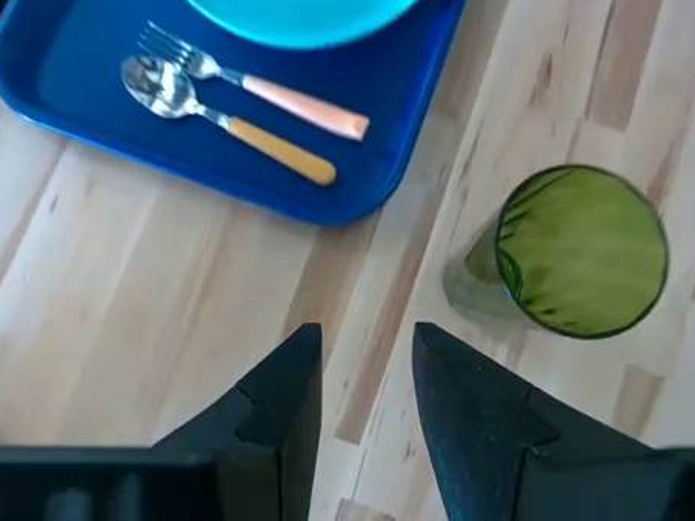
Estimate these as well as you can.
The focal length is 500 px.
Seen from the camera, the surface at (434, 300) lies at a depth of 40.7 cm.
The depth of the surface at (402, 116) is 42.3 cm.
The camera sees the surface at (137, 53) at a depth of 42.0 cm.
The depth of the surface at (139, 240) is 39.8 cm.
